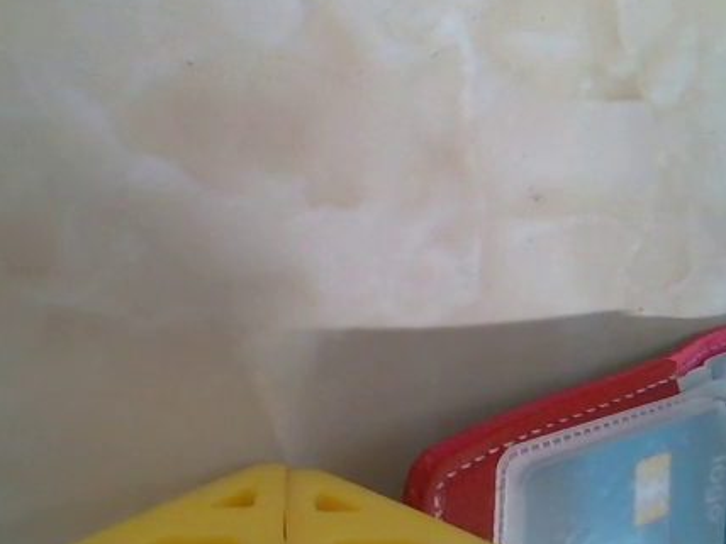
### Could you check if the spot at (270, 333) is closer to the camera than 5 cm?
no

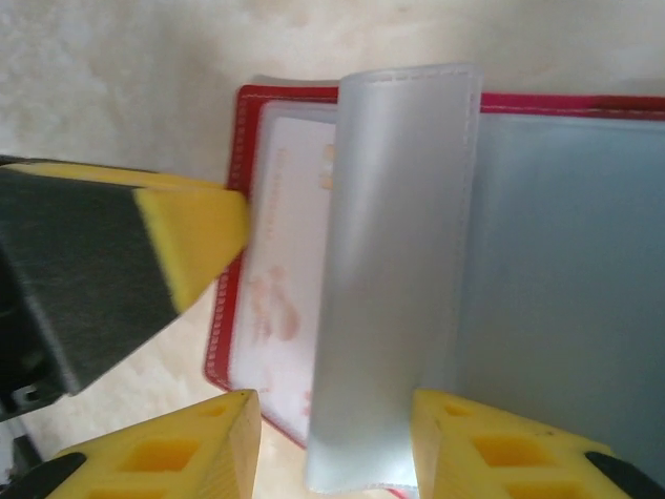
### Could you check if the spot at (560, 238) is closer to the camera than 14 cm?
yes

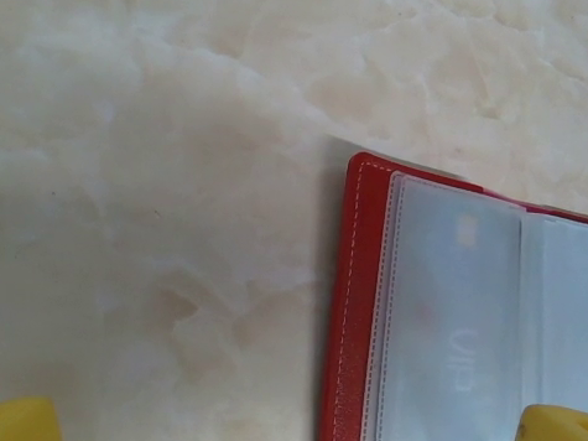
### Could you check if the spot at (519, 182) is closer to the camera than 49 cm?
yes

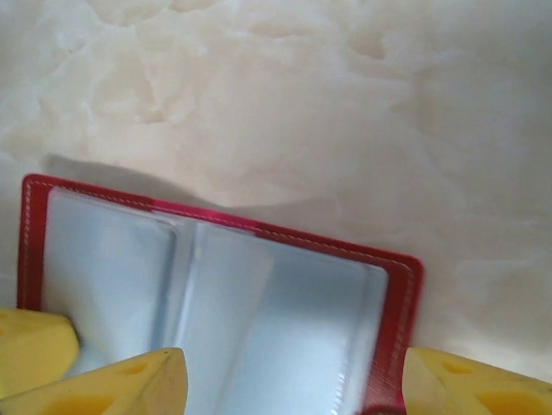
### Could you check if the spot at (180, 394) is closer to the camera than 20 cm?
yes

